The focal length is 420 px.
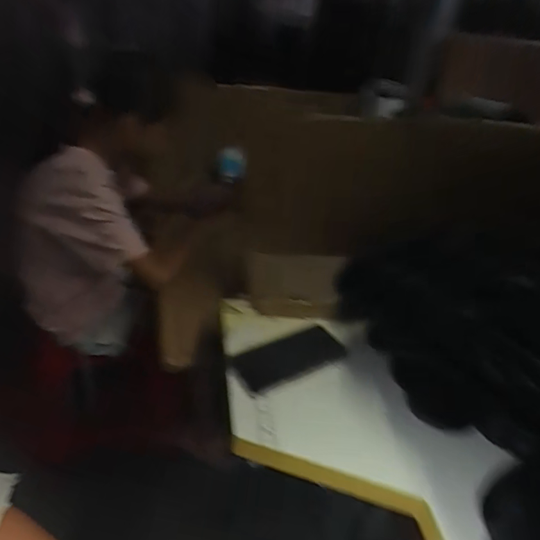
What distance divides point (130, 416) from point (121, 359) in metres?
0.174

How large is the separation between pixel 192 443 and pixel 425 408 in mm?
688

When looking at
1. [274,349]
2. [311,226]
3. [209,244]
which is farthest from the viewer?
[311,226]

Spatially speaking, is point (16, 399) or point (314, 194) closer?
point (16, 399)

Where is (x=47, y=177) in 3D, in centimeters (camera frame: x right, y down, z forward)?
(-41.7, -17.4, 78.4)

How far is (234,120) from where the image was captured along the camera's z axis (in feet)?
3.307

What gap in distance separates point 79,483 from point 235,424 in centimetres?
78.0

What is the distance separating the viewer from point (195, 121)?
3.709 ft

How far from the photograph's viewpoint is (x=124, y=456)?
1.067 m

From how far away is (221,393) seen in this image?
38.97 inches

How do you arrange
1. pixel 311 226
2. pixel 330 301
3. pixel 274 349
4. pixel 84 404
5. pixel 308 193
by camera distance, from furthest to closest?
pixel 311 226 → pixel 308 193 → pixel 84 404 → pixel 330 301 → pixel 274 349

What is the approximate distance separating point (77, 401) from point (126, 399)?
0.120m

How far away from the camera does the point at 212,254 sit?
3.130ft

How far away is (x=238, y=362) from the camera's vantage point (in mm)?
588

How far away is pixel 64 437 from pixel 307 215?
3.057 feet

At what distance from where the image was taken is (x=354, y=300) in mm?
707

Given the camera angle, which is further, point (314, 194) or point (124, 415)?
point (314, 194)

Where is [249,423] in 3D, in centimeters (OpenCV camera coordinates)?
(-2.6, 18.9, 51.4)

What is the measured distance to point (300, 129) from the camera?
953mm

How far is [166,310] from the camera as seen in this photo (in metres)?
0.857

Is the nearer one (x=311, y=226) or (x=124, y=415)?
(x=124, y=415)

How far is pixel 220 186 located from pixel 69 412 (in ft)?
2.292

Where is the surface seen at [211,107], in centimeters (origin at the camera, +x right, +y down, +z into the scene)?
(-14.8, -40.9, 105.1)
